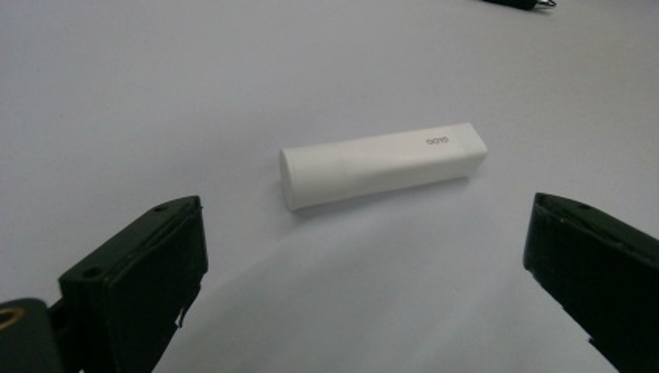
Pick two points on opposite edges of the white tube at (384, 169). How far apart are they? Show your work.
Real size ≈ 2.3 cm
Opposite edges: (380, 136), (387, 190)
Apparent size = sqrt((387 - 380)^2 + (190 - 136)^2) = 54 px
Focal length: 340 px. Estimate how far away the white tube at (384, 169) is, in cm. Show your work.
Distance = focal length * real size / apparent size = 340 * 2.3 / 54 = 14.5 cm
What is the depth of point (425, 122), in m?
0.18
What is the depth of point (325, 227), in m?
0.14
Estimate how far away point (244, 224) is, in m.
0.14
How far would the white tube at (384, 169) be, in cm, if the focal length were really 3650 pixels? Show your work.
Distance = focal length * real size / apparent size = 3650 * 2.3 / 54 = 155.5 cm
